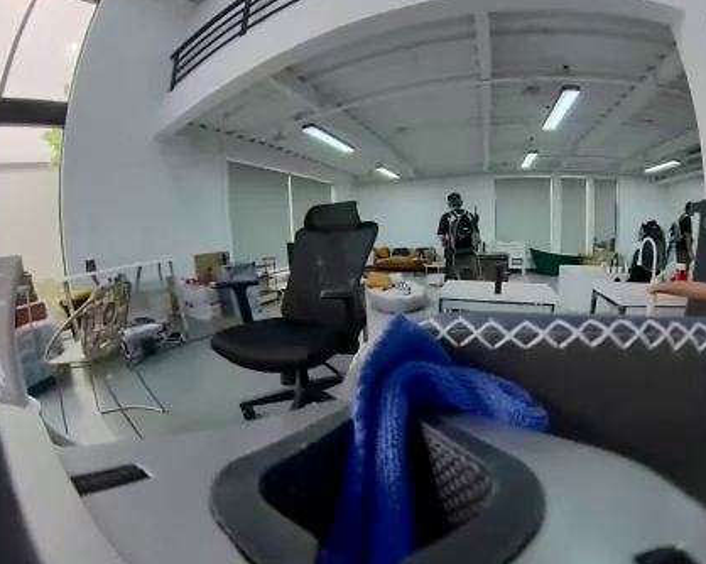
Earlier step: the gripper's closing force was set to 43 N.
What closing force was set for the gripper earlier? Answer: The closing force was set to 43 N.
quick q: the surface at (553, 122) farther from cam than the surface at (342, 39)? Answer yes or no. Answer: Yes.
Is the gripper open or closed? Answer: Can't tell from this view
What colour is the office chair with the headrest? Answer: Black
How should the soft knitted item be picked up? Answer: Pinch a raised fold gently
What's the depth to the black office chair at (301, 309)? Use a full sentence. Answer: Along the camera's viewing axis, the black office chair at (301, 309) is 1.35 m out.
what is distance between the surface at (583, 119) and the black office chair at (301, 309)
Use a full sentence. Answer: A string stretched from the surface at (583, 119) to the black office chair at (301, 309) would measure 4.51 m.
